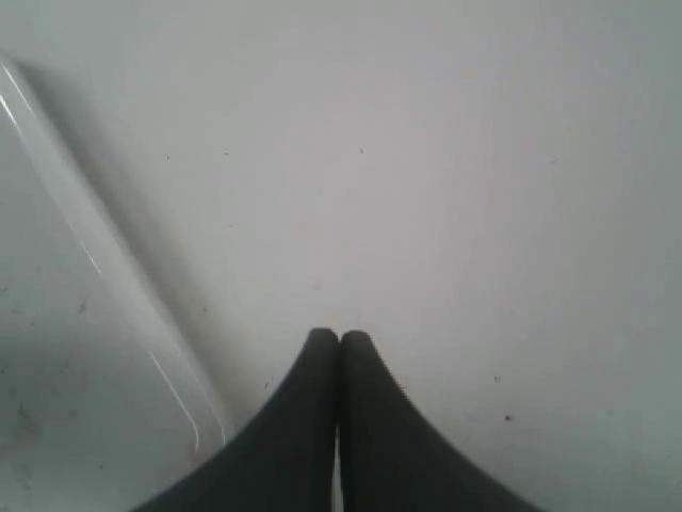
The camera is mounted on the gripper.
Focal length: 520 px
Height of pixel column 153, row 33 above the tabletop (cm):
0.0
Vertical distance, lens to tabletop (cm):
26.3
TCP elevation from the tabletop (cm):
14.0
